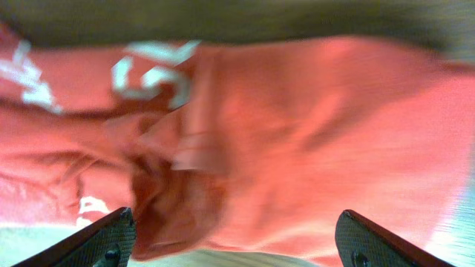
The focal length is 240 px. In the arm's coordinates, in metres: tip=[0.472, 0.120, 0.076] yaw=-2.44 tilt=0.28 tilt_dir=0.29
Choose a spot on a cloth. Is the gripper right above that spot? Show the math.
Cloth: at (284, 128)
Spot straight below the gripper: (264, 150)
Gap right in the picture ≈ 0.012 m
Gap up in the picture ≈ 0.017 m
Picture right, in the arm's axes = (cos(yaw), sin(yaw)) = (cos(-2.44), sin(-2.44)) = (-0.764, -0.645)
Picture up, in the arm's axes = (-sin(yaw), cos(yaw)) = (0.645, -0.764)
Move = gap right × picture right + gap up × picture up = 0.012 × (-0.764, -0.645) + 0.017 × (0.645, -0.764) = (0.002, -0.021) m
Target = tip + move = (0.472, 0.120) + (0.002, -0.021) = (0.474, 0.099) m
Length of the move = √(0.002² + (-0.021)²) = 0.021 m
Lined up (within 0.02 m)? 0.021 ≥ 0.02, so no
